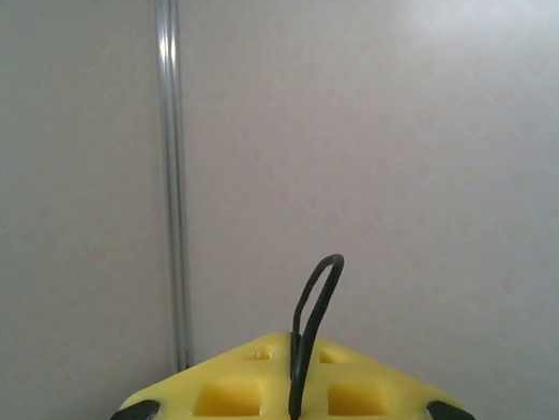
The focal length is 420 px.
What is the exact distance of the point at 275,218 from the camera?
2.616 feet

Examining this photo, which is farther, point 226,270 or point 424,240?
point 226,270

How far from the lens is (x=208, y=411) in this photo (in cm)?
7.3

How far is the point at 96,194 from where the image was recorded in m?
0.827

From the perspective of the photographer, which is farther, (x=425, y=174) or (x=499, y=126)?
(x=425, y=174)

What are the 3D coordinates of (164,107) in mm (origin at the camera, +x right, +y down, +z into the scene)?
(-247, -221, 909)

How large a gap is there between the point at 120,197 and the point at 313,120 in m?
0.437

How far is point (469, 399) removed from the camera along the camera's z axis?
0.632m

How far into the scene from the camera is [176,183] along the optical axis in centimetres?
95.3

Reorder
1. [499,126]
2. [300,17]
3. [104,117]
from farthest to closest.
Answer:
[104,117], [300,17], [499,126]

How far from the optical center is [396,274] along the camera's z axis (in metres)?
0.664

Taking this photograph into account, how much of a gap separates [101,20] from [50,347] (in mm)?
615

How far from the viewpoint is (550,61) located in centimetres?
47.6

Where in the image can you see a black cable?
(317,293)

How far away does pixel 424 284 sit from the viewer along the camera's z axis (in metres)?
0.638

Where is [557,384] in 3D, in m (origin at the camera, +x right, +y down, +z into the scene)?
(0.371, 0.232, 0.556)

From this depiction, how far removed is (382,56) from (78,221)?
61.8 centimetres

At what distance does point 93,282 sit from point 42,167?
252 mm
